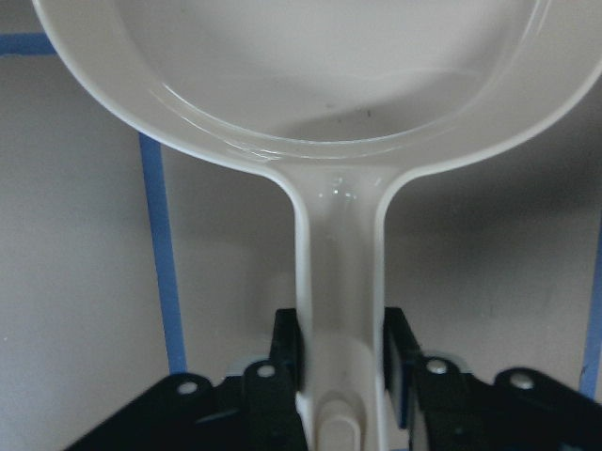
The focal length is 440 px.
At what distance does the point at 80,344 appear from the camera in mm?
243

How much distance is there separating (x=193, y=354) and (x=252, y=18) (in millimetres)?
179

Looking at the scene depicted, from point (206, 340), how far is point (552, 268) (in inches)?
7.74

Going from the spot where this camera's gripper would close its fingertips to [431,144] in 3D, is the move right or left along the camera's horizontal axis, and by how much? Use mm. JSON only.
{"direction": "right", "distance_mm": 43}

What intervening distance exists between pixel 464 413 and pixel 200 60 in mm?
185

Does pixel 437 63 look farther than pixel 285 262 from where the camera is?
No

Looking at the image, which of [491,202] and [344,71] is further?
[491,202]

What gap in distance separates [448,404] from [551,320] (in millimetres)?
195

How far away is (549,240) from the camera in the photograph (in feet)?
0.79

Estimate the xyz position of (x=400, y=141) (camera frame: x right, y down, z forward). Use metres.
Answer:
(0.044, -0.040, 0.212)

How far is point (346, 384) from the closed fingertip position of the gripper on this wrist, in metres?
0.02

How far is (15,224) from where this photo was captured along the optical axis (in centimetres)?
22.6

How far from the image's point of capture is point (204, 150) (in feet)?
0.53

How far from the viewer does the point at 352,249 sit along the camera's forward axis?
156 millimetres

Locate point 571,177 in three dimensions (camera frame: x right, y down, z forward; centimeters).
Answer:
(13.9, -2.5, 23.2)

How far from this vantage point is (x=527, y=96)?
0.597 ft

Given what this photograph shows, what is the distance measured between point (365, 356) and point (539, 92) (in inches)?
4.92

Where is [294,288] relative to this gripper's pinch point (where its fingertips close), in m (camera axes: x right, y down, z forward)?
(-0.019, -0.003, 0.081)

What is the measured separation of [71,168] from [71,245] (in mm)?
41

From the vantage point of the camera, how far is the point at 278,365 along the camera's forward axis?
0.11 m

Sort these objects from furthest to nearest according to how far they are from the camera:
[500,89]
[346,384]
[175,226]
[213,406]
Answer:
[175,226], [500,89], [346,384], [213,406]

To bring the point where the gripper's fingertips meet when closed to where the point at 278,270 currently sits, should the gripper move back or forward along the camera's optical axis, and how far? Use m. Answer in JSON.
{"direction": "forward", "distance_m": 0.078}

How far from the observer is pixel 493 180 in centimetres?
23.0

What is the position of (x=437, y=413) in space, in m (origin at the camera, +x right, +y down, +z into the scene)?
(0.026, 0.038, 0.087)

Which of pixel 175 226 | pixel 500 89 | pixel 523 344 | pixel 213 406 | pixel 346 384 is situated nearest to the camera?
pixel 213 406

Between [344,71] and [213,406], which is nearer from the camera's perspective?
[213,406]

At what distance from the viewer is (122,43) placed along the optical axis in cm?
19.0
